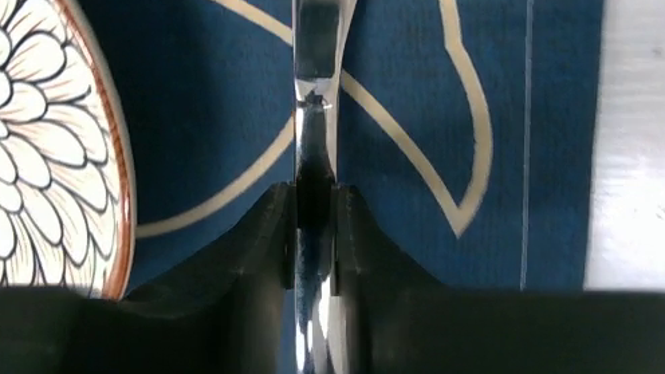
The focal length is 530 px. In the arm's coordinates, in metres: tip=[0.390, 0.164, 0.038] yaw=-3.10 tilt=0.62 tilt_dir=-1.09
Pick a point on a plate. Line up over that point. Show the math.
Plate: pixel (15, 196)
Spot straight below the gripper: (314, 196)
Error right in the picture ≈ -0.125 m
Error up in the picture ≈ -0.023 m
Picture right, in the arm's axes = (cos(yaw), sin(yaw)) = (cos(-3.10), sin(-3.10)) = (-0.999, -0.042)
Picture up, in the arm's axes = (-sin(yaw), cos(yaw)) = (0.042, -0.999)
Move = error right × picture right + error up × picture up = -0.125 × (-0.999, -0.042) + (-0.023) × (0.042, -0.999) = (0.124, 0.028) m
New position = tip + move = (0.390, 0.164) + (0.124, 0.028) = (0.514, 0.192) m
Distance to move = √(0.124² + 0.028²) = 0.127 m
Already lined up (within 0.02 m)? 0.127 ≥ 0.02, so no
